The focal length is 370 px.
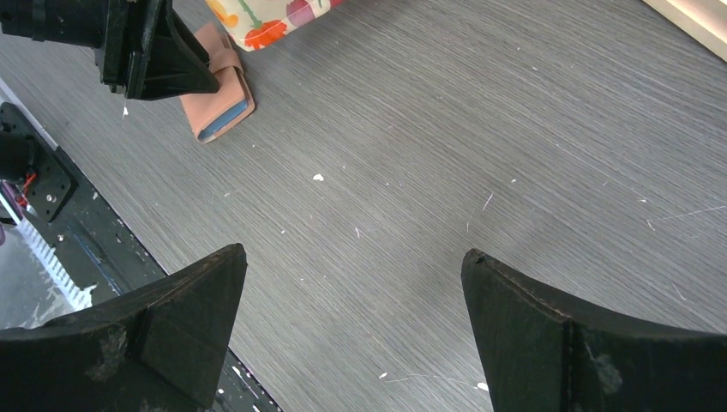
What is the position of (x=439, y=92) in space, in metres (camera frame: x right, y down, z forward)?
(0.069, -0.101, 0.318)

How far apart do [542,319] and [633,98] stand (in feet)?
0.870

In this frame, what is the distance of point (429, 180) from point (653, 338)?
0.871ft

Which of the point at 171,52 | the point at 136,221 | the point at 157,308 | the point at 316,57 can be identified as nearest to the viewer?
the point at 157,308

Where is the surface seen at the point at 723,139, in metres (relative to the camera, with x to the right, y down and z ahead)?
(0.246, -0.048, 0.248)

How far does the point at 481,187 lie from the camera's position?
300mm

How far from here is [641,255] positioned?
0.850ft

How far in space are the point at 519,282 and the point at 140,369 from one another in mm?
96

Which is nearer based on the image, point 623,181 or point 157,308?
point 157,308

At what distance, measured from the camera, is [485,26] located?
1.011ft

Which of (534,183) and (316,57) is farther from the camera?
(316,57)

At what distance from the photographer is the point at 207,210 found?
393mm

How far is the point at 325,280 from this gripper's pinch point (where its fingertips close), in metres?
0.199

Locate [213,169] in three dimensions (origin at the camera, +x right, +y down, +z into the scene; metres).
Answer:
(-0.156, -0.044, 0.395)

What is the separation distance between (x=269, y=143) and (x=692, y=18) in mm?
342

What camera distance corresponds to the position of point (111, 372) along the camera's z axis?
0.069 meters

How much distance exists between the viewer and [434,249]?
309mm

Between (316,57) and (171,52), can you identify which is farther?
(316,57)

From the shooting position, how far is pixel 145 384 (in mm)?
81

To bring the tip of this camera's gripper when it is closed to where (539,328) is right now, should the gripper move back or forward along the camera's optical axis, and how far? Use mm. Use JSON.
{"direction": "back", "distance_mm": 63}

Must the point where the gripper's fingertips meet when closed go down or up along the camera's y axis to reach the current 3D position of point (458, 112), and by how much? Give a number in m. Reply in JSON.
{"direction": "up", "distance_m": 0.101}

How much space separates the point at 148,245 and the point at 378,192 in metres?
0.276

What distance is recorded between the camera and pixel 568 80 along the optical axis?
0.284 meters

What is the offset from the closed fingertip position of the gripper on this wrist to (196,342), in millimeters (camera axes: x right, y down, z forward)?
(-44, 20, -43)

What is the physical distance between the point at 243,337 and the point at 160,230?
0.157 meters

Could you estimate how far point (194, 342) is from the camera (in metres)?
0.104

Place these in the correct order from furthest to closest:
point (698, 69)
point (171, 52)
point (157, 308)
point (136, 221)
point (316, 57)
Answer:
point (136, 221) → point (316, 57) → point (171, 52) → point (698, 69) → point (157, 308)
